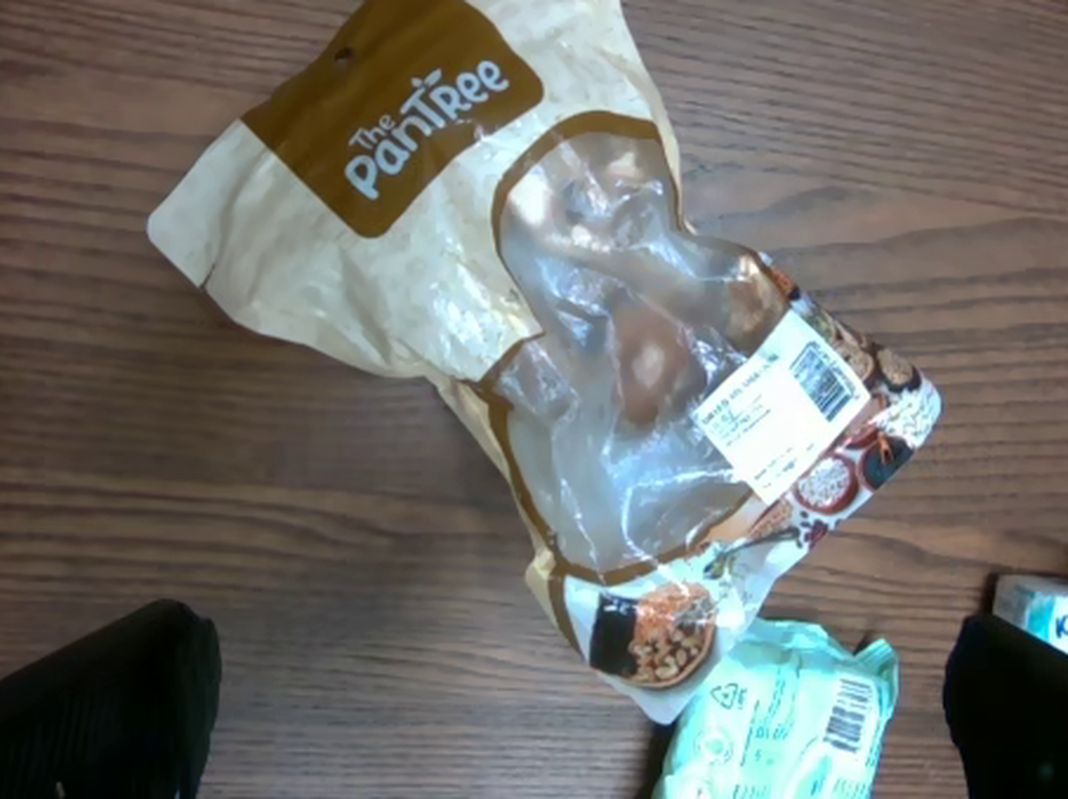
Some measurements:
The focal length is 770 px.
in the frame, does the snack bag seen at (453, 210) sit left or right of the label seen at (781, 399)?
Answer:
left
Is the label seen at (781, 399) under 100 mm across?
Answer:
yes
For moving the label seen at (781, 399) to the snack bag seen at (453, 210), state the direction in the image: up or down.
Answer:
up
